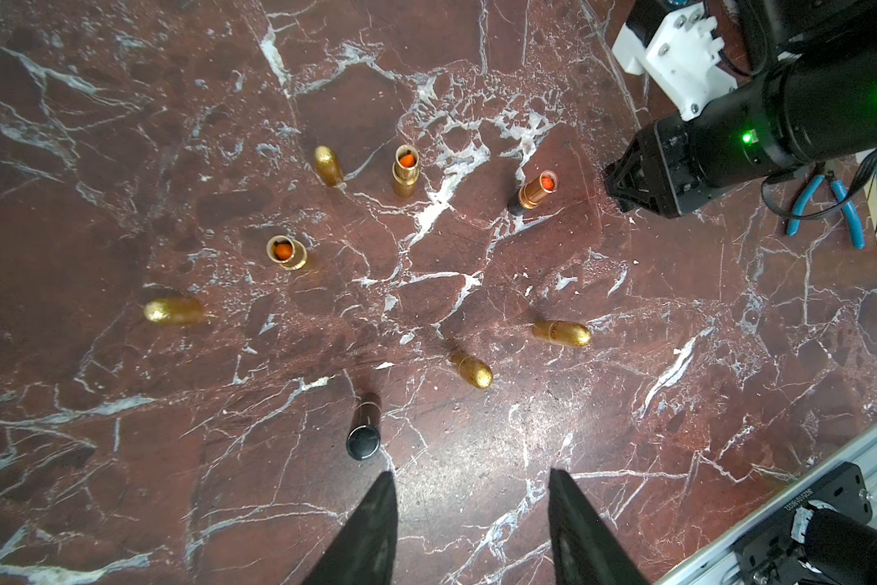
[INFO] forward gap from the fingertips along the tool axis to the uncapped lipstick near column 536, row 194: 0.202 meters
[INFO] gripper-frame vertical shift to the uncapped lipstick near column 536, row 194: 0.037 meters up
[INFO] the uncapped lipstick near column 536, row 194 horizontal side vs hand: right
